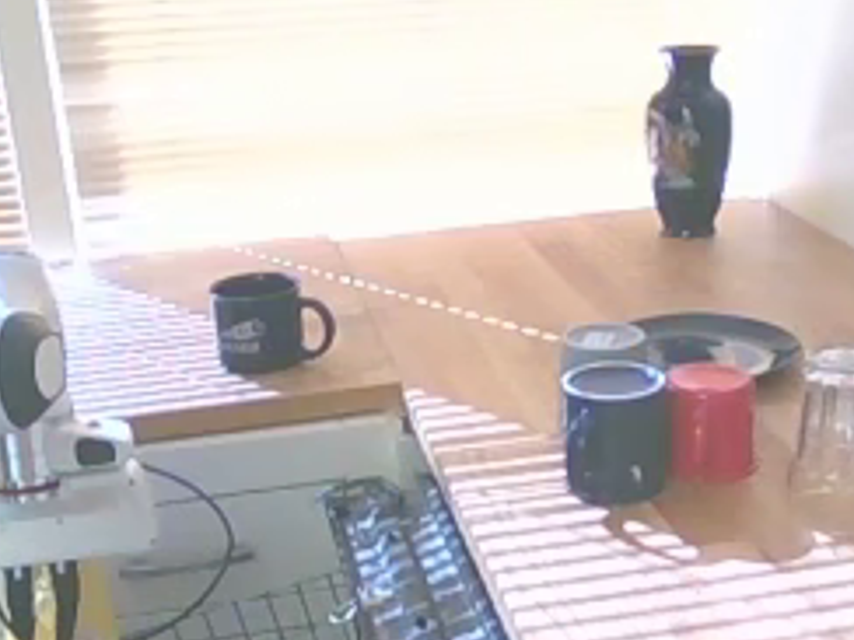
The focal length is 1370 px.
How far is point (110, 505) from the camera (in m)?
1.121
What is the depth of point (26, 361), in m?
0.976
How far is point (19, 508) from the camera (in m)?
1.111
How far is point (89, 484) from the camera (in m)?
1.113
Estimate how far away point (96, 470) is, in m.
1.102
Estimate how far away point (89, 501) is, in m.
1.120
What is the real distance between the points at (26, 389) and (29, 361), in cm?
2.0
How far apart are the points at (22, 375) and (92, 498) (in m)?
0.174
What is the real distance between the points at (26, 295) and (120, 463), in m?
0.157
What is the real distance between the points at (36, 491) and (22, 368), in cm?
16.6
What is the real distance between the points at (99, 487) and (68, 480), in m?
0.027
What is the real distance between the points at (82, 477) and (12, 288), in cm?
16.6
